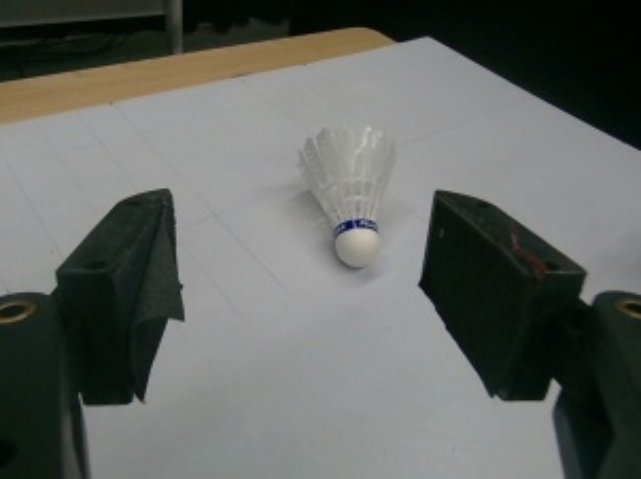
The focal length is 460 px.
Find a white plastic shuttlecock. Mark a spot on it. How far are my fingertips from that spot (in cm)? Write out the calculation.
Where the fingertips would meet: pixel (299, 234), depth: about 10.8 cm
White plastic shuttlecock: pixel (349, 157), depth: about 27.0 cm
Ahead = object depth - fingertip depth = 27.0 - 10.8 = 16.2 cm
Right of the fingertips: about 3.6 cm
Down from the fingertips: about -5.2 cm
Straight-line distance = sqrt(ahead^2 + right^2 + down^2) = sqrt(16.2^2 + 3.6^2 + (-5.2)^2) = 17.4 cm
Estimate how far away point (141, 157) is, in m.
0.317
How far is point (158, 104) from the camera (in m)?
0.369
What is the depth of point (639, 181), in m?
0.389
